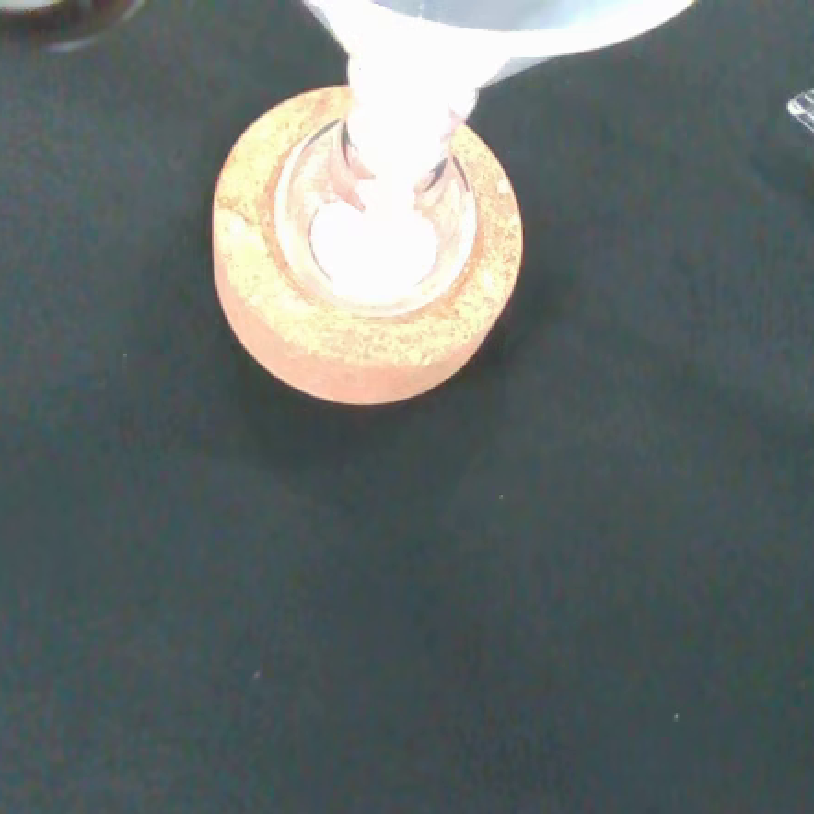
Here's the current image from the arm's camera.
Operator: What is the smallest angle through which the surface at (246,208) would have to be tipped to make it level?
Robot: 10°
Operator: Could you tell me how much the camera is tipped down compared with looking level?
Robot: 70°
